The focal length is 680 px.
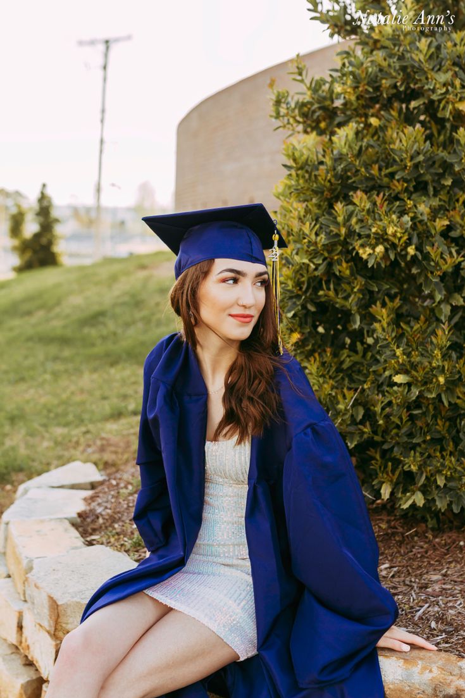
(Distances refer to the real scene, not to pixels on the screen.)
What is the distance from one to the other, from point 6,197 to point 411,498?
3971cm

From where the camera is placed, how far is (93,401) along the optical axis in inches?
296

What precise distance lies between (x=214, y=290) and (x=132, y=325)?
326 inches

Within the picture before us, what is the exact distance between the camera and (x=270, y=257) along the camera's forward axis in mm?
2459

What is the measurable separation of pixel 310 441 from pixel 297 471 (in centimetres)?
10

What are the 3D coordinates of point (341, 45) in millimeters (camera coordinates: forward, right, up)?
(7700, 1234, 3417)

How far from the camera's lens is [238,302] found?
2.30 metres

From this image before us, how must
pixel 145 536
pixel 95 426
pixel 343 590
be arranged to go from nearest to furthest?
pixel 343 590
pixel 145 536
pixel 95 426

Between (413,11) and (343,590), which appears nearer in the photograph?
(343,590)

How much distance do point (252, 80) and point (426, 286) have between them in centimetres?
984

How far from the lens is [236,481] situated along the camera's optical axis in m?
2.36

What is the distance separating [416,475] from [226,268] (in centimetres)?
123

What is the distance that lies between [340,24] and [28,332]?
8.86 meters

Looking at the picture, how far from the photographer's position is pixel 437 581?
8.83 feet

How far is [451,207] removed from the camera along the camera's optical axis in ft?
8.87

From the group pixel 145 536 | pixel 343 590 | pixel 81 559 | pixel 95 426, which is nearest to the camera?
pixel 343 590

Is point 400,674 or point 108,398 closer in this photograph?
point 400,674

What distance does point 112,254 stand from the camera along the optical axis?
33.1 m

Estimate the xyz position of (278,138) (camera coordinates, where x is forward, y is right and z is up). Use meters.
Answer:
(10.96, 0.74, 3.37)

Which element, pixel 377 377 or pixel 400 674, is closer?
pixel 400 674

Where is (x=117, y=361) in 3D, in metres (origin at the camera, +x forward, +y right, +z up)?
(9.06, -1.53, -0.16)

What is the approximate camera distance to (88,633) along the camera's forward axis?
1.98 m

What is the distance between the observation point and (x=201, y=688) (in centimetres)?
213
